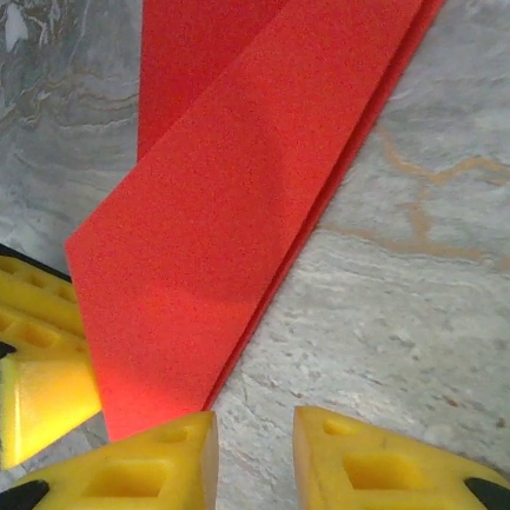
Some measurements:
need the TCP aimed at the red paper sheet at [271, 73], camera frame up or down?
(A) down
(B) up
Answer:
(B) up
How far forward until the jaws are level with the red paper sheet?
(A) 40 millimetres
(B) 410 millimetres
(C) 87 millimetres
(D) 189 millimetres
Answer:
(A) 40 millimetres
